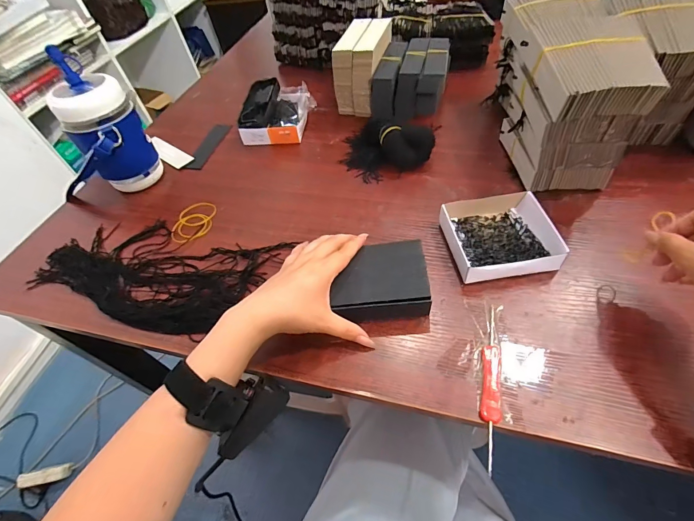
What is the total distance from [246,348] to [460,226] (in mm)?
282

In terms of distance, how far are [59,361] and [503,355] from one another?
1452mm

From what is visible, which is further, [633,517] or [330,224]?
[633,517]

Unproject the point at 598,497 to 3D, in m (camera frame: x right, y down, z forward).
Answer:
(0.573, 0.538, 0.806)

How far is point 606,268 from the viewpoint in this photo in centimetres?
37.2

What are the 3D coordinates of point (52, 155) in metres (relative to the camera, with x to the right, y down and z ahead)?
(-1.084, -0.385, 1.304)

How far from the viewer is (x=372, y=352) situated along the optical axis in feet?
1.100

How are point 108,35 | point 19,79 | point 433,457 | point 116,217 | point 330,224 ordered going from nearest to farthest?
1. point 433,457
2. point 330,224
3. point 116,217
4. point 19,79
5. point 108,35

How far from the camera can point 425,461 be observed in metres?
0.388

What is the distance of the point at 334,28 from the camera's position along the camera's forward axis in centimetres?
69.1

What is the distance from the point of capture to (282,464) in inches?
37.42

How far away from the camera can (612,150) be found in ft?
1.301

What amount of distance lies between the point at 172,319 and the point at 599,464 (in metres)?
0.977

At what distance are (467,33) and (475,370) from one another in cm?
61.6

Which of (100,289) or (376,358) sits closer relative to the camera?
(376,358)

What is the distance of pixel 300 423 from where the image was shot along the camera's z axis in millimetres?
1003

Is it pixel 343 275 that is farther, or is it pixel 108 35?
pixel 108 35

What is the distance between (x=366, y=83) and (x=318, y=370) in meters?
0.458

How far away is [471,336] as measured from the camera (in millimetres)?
336

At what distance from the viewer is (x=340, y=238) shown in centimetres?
36.6

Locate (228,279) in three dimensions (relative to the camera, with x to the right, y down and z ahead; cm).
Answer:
(-13.4, 2.2, 40.3)

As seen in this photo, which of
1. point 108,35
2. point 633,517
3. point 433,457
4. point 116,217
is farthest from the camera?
point 108,35

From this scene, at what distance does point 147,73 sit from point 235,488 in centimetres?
200.3
